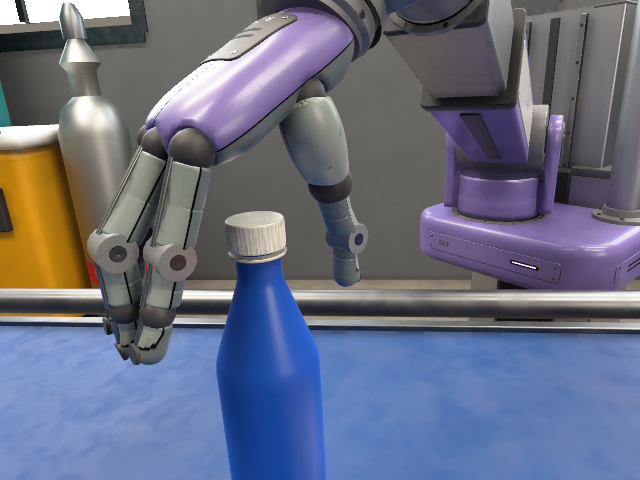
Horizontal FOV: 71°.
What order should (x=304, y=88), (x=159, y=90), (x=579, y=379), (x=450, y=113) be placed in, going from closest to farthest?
(x=304, y=88), (x=579, y=379), (x=450, y=113), (x=159, y=90)

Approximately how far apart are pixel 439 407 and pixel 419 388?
0.030 m

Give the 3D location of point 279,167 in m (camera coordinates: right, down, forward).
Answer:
(-0.226, -0.404, 2.505)

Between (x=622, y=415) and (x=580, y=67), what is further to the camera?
(x=580, y=67)

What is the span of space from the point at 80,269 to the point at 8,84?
4.217 ft

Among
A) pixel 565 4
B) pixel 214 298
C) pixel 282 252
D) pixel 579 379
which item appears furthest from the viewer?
pixel 565 4

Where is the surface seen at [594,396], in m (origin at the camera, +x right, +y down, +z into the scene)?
(0.249, 0.142, 0.408)

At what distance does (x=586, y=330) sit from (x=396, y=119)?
6.533ft

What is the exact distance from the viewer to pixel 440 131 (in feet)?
7.708

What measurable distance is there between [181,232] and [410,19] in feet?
0.798

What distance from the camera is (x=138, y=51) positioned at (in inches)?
94.08

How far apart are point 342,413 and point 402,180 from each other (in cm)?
214.8

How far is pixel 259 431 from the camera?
218 millimetres

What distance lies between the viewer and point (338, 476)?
0.338 meters

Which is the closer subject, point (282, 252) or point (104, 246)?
point (104, 246)

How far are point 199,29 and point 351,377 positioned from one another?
7.637ft

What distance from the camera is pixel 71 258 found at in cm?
200.5

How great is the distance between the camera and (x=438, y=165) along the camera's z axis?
240.6 centimetres

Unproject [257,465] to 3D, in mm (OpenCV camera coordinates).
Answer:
(-31, 113, 225)

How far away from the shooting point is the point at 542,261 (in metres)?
0.670

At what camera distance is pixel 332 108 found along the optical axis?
19.7cm

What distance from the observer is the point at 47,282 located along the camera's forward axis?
1.882 m

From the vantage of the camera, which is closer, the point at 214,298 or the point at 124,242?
the point at 124,242
